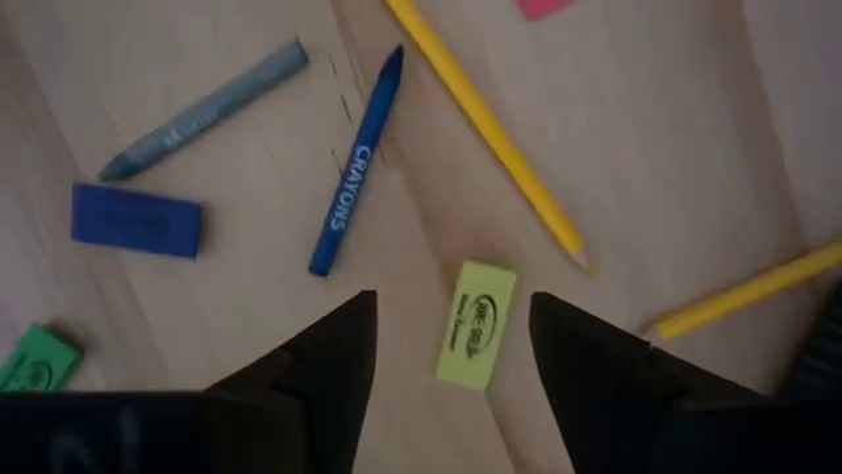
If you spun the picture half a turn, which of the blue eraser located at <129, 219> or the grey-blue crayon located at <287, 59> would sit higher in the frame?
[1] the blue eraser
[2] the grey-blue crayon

1

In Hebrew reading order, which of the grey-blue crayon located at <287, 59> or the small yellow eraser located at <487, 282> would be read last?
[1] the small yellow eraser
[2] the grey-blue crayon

2

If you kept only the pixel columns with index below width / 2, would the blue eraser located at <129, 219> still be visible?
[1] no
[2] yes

2

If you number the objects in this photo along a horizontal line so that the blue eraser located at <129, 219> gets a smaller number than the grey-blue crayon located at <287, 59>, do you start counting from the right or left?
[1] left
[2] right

1

